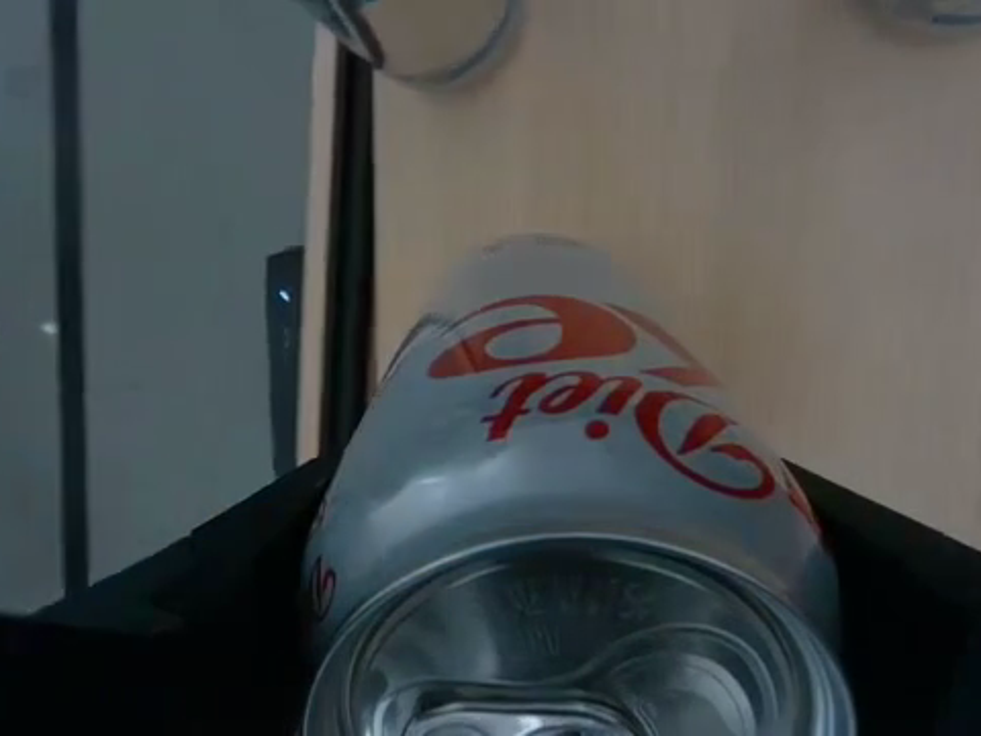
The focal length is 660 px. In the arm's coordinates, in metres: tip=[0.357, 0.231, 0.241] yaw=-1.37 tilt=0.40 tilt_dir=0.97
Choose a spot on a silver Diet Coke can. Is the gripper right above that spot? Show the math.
Silver Diet Coke can: pixel (573, 571)
Where the gripper would land: (546, 489)
Error right in the image ≈ 0.013 m
Error up in the image ≈ 0.007 m (measured parallel to the ground, though from here the point appears below the landing spot)
Image right, in the arm's axes = (cos(yaw), sin(yaw)) = (cos(-1.37), sin(-1.37)) = (0.199, -0.980)
Image up, in the arm's axes = (-sin(yaw), cos(yaw)) = (0.980, 0.199)
Move = error right · image right + error up · image up = 0.013 · (0.199, -0.980) + 0.007 · (0.980, 0.199) = (0.009, -0.011) m
Goal = tip + move = (0.357, 0.231) + (0.009, -0.011) = (0.366, 0.220) m
Length of the move = √(0.009² + (-0.011)²) = 0.014 m
Lined up (within 0.02 m)? 0.014 < 0.02, so yes
